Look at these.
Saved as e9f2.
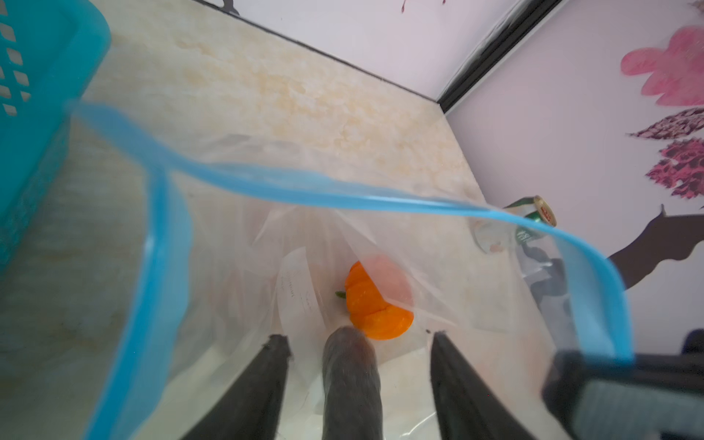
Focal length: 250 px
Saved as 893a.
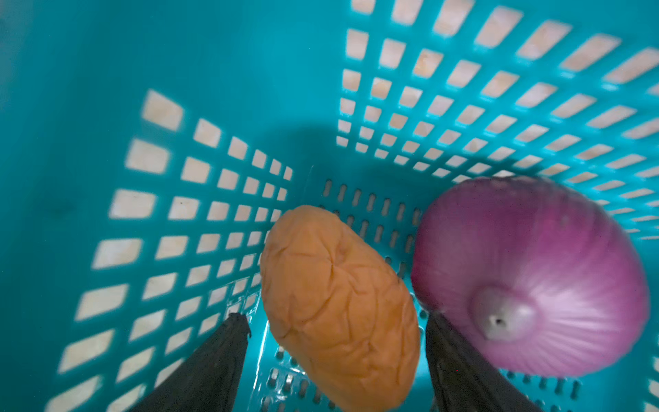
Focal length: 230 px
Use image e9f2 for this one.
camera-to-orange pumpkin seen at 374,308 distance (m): 0.23
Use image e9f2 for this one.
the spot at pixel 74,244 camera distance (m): 0.17
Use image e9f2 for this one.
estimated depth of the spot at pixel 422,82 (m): 0.65
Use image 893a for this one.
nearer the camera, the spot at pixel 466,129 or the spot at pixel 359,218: spot at pixel 466,129
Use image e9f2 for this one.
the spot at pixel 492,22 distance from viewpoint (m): 0.57
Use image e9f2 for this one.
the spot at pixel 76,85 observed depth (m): 0.12
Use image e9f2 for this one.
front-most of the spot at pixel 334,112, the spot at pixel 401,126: spot at pixel 334,112
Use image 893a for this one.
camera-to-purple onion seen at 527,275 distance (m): 0.07
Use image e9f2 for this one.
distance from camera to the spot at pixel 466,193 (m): 0.53
